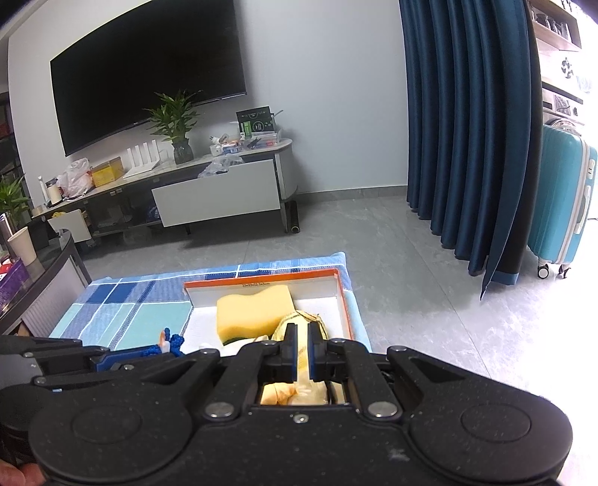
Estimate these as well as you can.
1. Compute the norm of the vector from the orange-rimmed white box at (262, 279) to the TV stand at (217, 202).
93.4 centimeters
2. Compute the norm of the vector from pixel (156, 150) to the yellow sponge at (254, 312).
153.7 centimeters
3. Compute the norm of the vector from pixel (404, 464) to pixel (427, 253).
121.6 centimeters
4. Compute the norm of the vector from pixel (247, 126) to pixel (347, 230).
77.7 centimeters
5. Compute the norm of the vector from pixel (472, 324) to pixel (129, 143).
199.6 centimeters
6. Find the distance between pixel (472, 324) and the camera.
76.3 centimeters
